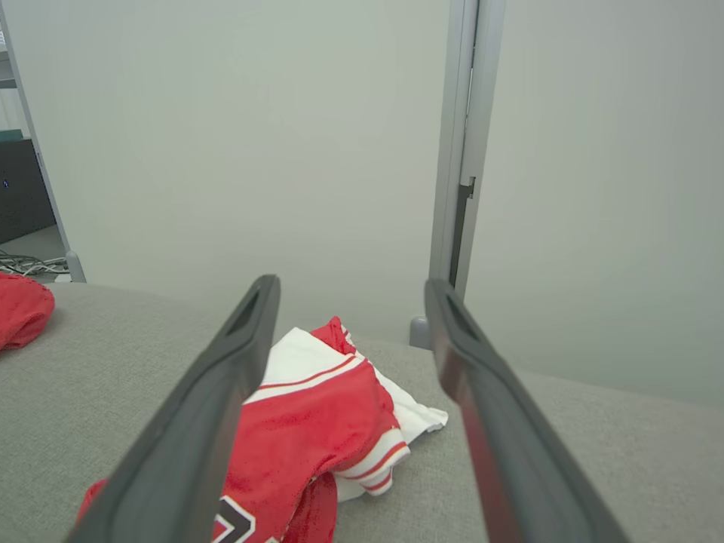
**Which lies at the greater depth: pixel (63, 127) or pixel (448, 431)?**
Checking pixel (63, 127) against pixel (448, 431), the farther from the camera turns out to be pixel (63, 127).

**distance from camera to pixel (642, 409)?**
The distance between the lens and pixel (642, 409) is 32.5 cm.

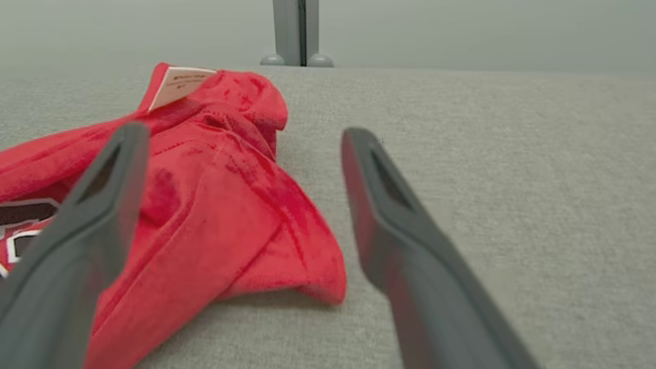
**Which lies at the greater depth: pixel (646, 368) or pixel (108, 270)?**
Checking pixel (646, 368) against pixel (108, 270), the farther from the camera turns out to be pixel (646, 368).

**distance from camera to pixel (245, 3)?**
The distance between the lens and pixel (245, 3) is 65.3 cm.

